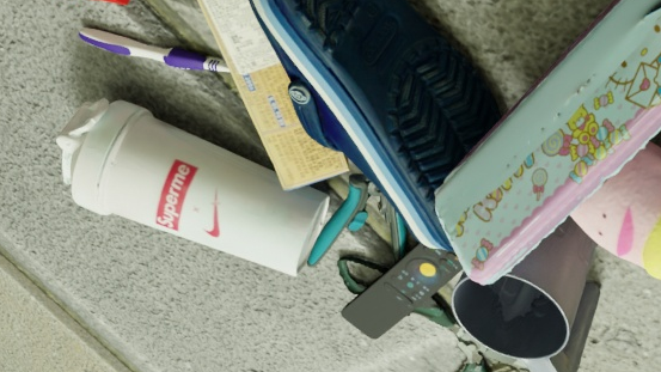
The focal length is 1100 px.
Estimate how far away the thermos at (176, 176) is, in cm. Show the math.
Edges: (59, 133), (311, 250)
Actual span parallel to the image plane ≈ 22.7 cm
Apparent span = √((311 − 59)² + (250 − 133)²) = 278 px
Depth = focal length × actual span ÷ apparent span = 1100 × 22.7 ÷ 278 = 89.8 cm
